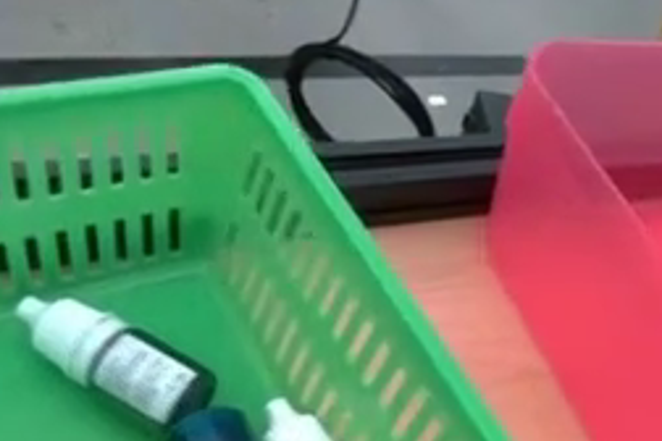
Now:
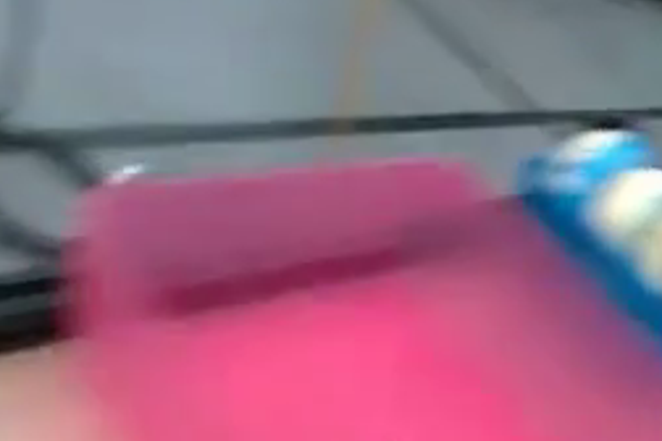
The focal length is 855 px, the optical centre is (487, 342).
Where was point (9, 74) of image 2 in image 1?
[353, 3]
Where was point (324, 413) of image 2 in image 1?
out of view
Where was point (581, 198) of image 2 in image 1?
out of view
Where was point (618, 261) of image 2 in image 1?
out of view
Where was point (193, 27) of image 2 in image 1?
out of view
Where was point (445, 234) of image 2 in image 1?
out of view
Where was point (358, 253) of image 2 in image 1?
out of view
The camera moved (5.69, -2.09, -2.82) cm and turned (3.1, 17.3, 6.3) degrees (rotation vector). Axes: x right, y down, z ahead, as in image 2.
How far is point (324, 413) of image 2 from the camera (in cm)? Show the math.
Same point in image 1: out of view, so can't triangulate
Estimated depth ≈ 33.5 cm
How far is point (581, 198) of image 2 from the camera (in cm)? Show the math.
Same point in image 1: out of view, so can't triangulate
Estimated depth ≈ 44.8 cm
